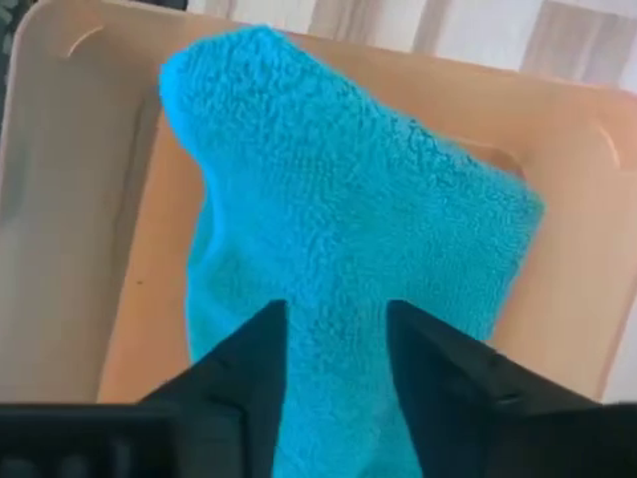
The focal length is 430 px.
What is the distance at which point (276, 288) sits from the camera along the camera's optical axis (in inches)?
4.48

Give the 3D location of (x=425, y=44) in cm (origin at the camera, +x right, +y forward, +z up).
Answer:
(4.3, 17.8, 8.0)

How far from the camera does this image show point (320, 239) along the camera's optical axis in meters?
0.112

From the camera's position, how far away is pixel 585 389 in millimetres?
186

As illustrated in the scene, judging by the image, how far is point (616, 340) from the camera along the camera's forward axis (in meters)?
0.183

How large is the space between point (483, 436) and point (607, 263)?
0.153m

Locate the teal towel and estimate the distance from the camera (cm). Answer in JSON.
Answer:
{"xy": [333, 227], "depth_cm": 11.2}

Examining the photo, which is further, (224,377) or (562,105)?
(562,105)

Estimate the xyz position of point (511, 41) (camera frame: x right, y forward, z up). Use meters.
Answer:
(0.077, 0.176, 0.079)

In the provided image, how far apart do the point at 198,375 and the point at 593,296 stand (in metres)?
0.177

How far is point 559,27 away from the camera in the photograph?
0.571 feet

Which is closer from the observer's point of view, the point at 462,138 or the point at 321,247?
the point at 321,247

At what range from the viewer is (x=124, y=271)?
19.6 cm

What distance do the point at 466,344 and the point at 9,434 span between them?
2.72 inches

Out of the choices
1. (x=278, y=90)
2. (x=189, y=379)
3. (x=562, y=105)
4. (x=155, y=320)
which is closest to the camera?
(x=189, y=379)

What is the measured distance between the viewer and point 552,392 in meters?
0.062

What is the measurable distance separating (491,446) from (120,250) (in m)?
0.180

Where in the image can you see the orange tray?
(28, 227)

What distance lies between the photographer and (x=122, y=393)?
0.203m
